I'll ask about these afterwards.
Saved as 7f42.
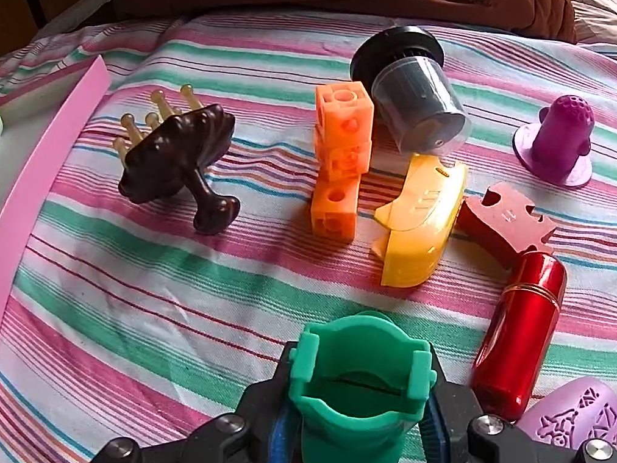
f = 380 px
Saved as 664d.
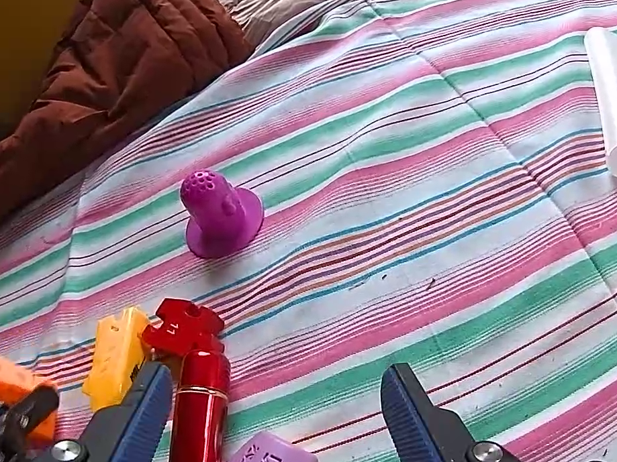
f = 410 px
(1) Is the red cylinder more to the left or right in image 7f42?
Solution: right
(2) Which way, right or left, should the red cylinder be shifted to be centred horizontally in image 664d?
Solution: right
